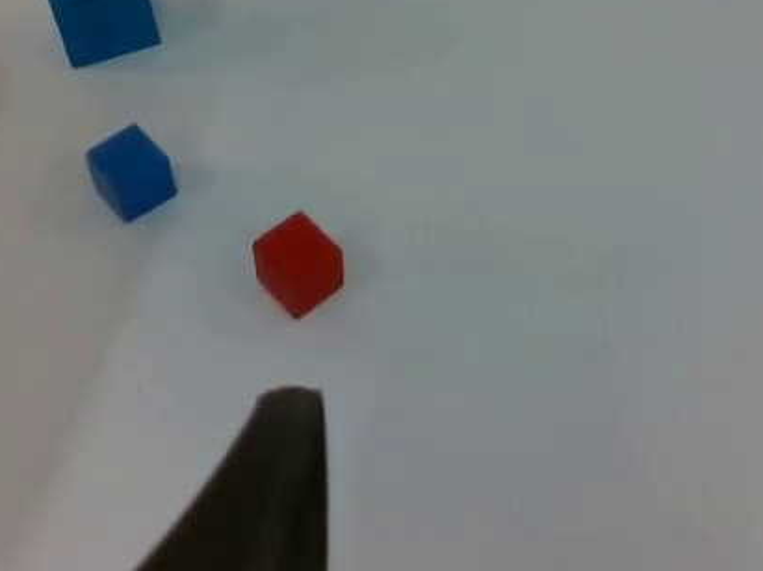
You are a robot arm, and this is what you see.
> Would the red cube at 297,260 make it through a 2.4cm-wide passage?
no
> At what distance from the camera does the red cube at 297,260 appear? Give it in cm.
Its depth is about 49.0cm.
